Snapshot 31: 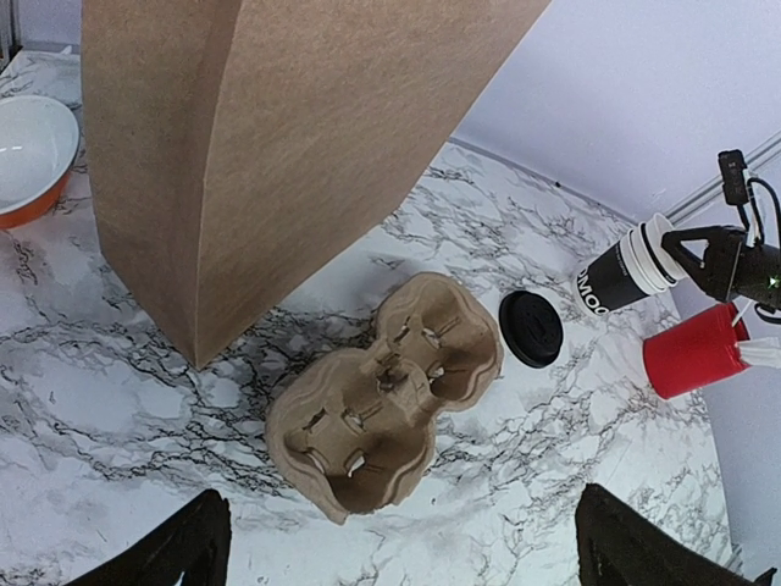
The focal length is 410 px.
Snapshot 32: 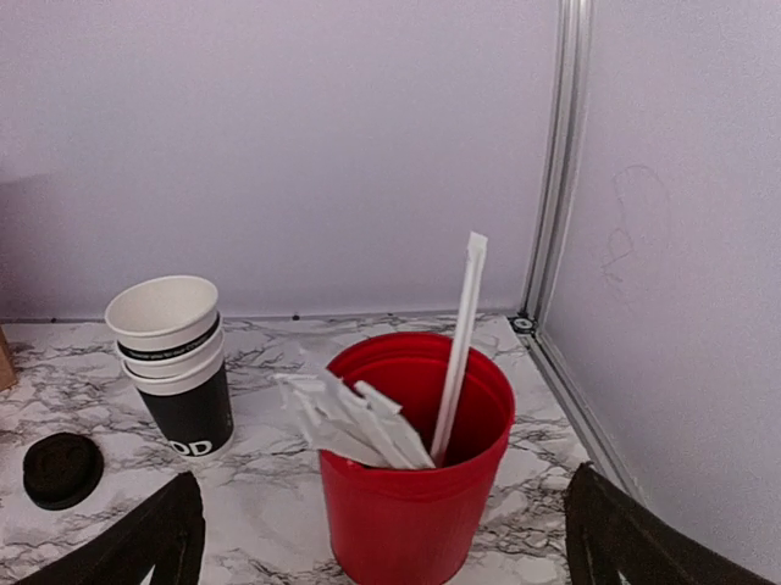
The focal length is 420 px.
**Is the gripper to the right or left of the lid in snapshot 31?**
left

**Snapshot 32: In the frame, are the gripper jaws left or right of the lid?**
right

